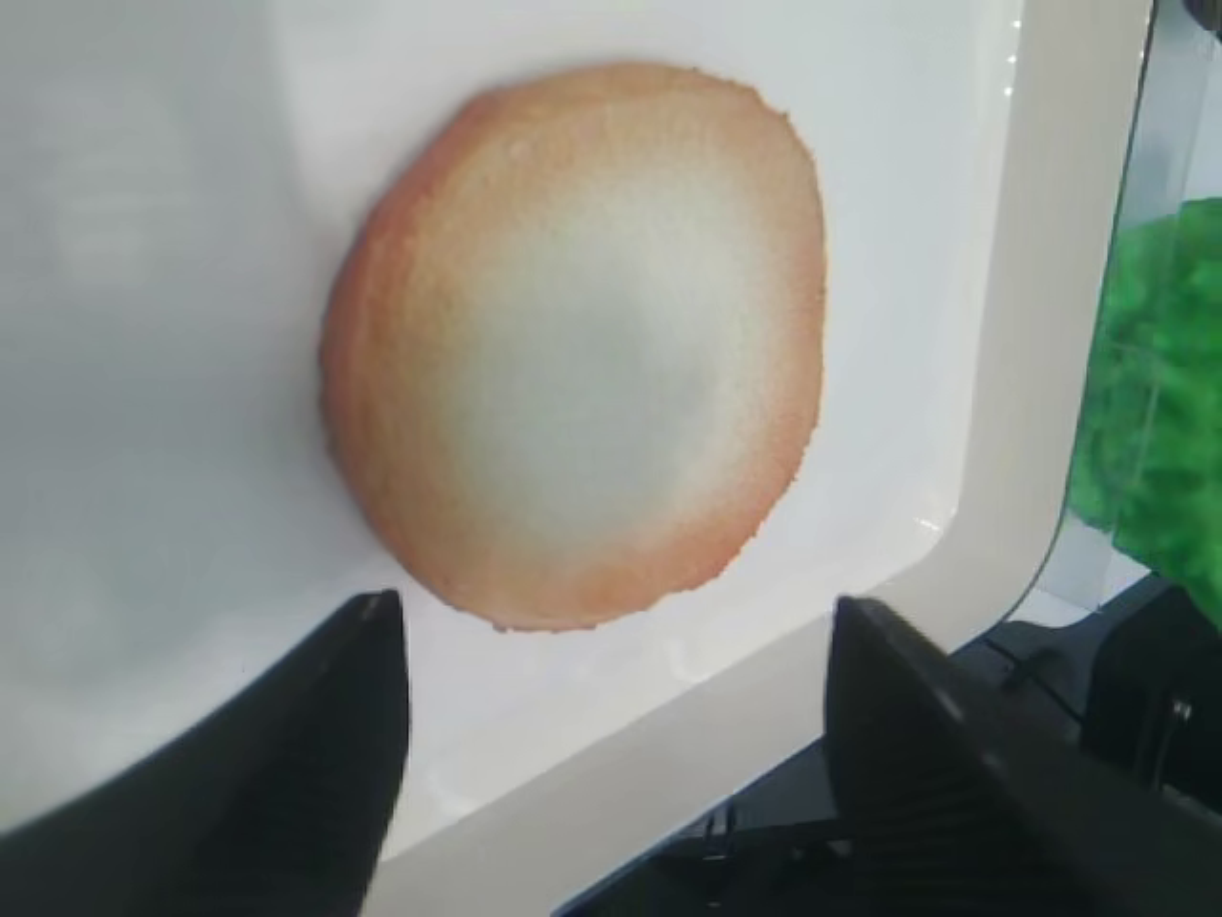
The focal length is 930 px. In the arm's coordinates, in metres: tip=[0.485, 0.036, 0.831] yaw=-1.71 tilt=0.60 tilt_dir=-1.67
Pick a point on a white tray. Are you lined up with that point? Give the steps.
White tray: pixel (201, 151)
Going straight down, the gripper lands at: (488, 527)
Offset right in the picture ≈ -0.031 m
Offset up in the picture ≈ 0.058 m
Picture right, in the arm's axes = (cos(yaw), sin(yaw)) = (cos(-1.71), sin(-1.71)) = (-0.139, -0.990)
Picture up, in the arm's axes = (-sin(yaw), cos(yaw)) = (0.990, -0.139)
Move = offset right * picture right + offset up * picture up = -0.031 * (-0.139, -0.990) + 0.058 * (0.990, -0.139) = (0.062, 0.023) m
Goal = tip + move = (0.485, 0.036) + (0.062, 0.023) = (0.547, 0.059) m
Length of the move = sqrt(0.062^2 + 0.023^2) = 0.066 m
Lined up (within 0.02 m)? 0.066 >= 0.02, so no
